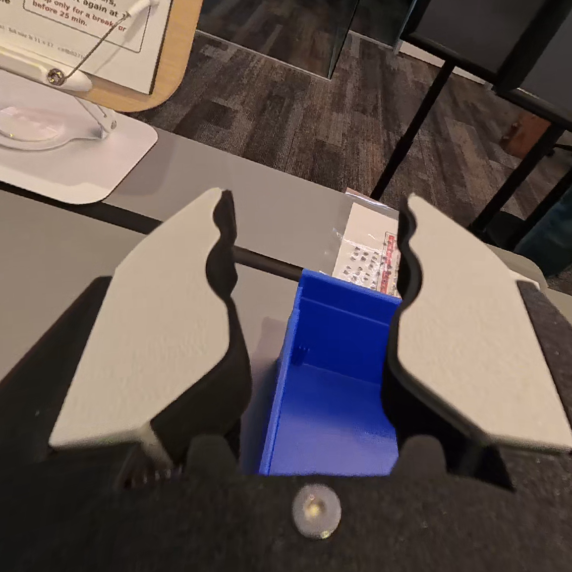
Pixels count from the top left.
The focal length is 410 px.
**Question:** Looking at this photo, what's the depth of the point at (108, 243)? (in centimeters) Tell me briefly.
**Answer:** The point at (108, 243) sits about 38.8 centimeters away.

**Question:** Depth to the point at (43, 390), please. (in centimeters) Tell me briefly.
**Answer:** Depth: 7.2 centimeters.

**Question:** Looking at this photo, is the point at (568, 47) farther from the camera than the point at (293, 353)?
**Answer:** Yes

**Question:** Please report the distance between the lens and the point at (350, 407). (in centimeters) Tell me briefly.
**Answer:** Its depth is about 35.3 centimeters.

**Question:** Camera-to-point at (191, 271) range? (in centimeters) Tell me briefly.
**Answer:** Estimated at 9.4 centimeters.

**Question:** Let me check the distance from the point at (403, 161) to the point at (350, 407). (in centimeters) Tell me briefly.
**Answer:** About 203.0 centimeters.

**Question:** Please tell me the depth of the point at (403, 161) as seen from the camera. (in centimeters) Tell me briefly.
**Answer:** 211.9 centimeters.

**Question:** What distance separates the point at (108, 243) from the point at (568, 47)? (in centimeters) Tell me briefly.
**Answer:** ~66.7 centimeters

